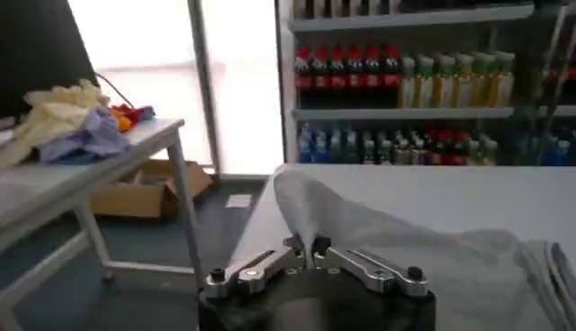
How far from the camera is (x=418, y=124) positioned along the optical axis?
1438mm

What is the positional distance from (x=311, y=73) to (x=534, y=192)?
0.963 m

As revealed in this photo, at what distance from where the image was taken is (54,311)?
1.314m

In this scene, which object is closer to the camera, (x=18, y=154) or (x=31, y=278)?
(x=18, y=154)

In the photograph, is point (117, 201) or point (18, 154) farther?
point (117, 201)

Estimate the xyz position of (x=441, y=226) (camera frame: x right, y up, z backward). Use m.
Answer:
(0.196, -0.073, -0.379)

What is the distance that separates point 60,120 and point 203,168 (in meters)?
1.521

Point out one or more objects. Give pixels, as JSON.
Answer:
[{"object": "grey shirt", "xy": [378, 238]}]

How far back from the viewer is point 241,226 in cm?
179.4

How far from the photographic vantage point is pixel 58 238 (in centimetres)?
181.1

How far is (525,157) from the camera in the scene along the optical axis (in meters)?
1.134

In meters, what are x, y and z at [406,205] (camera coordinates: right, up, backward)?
(0.170, -0.052, -0.428)

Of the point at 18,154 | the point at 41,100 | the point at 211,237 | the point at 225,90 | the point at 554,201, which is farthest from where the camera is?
the point at 225,90

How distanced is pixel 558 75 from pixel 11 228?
151.8cm

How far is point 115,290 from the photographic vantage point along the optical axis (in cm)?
140.2

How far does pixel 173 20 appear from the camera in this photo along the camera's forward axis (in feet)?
6.096

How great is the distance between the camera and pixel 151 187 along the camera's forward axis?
1.831 metres

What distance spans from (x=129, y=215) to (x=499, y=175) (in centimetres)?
196.9
